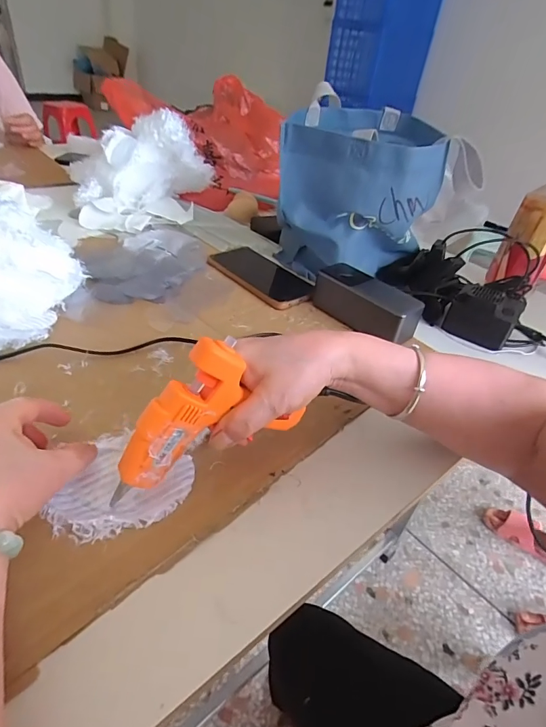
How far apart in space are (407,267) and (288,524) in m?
0.433

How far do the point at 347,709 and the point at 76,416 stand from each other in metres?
0.444

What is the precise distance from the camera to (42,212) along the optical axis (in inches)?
28.64

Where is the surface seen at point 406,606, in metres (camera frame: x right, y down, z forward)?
(0.337, 0.614, 1.040)

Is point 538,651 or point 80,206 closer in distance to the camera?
point 538,651

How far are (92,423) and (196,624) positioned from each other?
0.183 metres

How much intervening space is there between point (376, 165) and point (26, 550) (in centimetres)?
49.5

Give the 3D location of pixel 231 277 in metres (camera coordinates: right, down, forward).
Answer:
(-0.059, -0.122, 0.581)

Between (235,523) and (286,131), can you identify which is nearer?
(235,523)

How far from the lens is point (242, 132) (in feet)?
3.182

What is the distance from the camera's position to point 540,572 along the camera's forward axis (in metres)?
1.150

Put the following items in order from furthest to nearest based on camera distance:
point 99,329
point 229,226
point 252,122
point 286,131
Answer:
point 252,122 → point 229,226 → point 286,131 → point 99,329

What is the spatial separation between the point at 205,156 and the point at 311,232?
438 mm

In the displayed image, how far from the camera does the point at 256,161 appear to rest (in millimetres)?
941

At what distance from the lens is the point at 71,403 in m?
0.363

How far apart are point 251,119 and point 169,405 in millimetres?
970

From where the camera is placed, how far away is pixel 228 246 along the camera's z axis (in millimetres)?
664

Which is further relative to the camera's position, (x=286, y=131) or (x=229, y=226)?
(x=229, y=226)

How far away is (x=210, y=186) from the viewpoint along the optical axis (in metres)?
0.809

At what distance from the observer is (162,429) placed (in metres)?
0.264

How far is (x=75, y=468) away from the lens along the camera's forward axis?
0.873 feet

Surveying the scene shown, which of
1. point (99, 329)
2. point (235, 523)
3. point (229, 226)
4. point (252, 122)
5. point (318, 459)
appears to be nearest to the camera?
point (235, 523)

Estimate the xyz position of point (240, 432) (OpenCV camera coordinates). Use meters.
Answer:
(-0.022, 0.047, 0.282)
